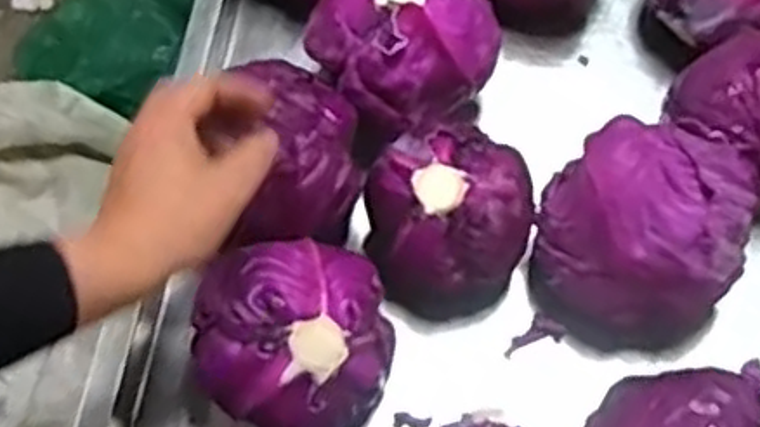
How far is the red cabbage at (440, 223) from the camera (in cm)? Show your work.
Edge pixels: (449, 124), (449, 320)
Real size ≈ 13.2 cm
Size in the image = 320 − 124 = 196 px
Focal length ≈ 1020 px
Distance from the camera = focal length × real size ÷ size in the image = 1020 × 13.2 ÷ 196 = 68.7 cm
